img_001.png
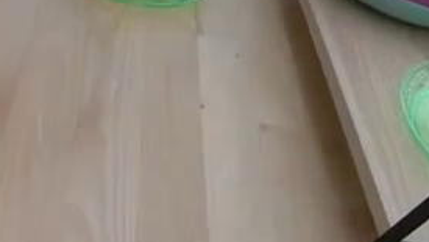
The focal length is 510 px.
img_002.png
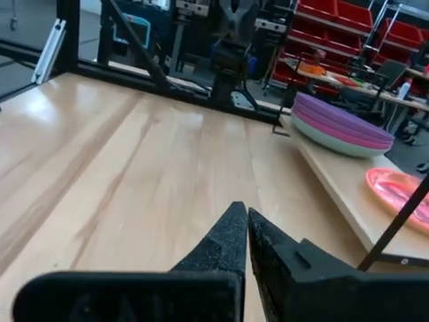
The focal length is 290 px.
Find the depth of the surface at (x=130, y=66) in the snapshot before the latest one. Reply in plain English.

Looks like 0.403 meters.

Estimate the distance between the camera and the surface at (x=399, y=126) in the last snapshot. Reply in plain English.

The depth is 3.626 meters.

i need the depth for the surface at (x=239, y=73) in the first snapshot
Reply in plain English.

It's roughly 0.443 meters from the lens.

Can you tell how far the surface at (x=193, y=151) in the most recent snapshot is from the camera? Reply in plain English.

Approximately 0.478 meters.

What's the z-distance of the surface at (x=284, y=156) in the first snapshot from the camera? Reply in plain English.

Somewhere near 0.392 meters.

